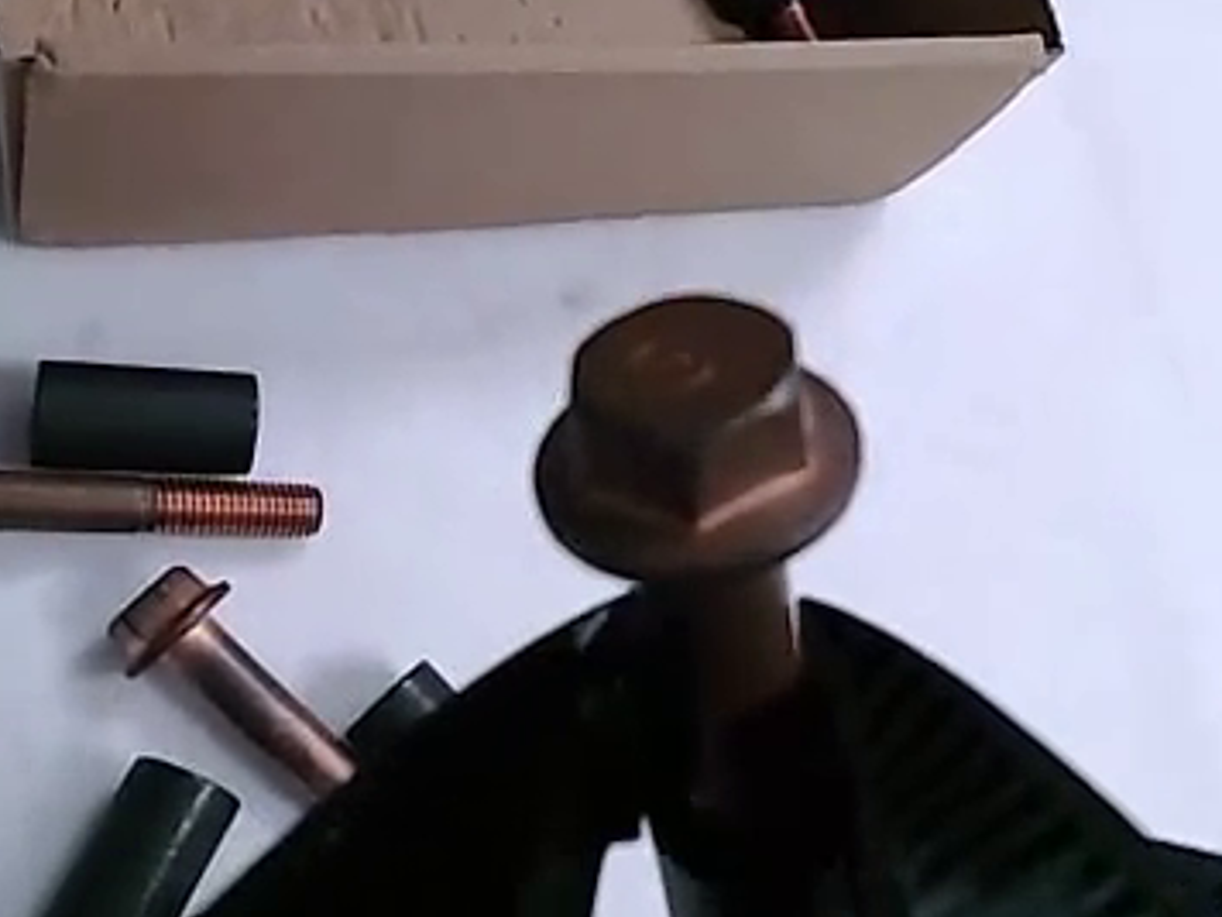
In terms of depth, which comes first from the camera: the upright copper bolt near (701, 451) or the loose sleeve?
the upright copper bolt

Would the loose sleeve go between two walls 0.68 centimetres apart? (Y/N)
N

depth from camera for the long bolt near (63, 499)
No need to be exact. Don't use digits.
twenty-five centimetres

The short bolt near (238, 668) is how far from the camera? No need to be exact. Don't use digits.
twenty-five centimetres

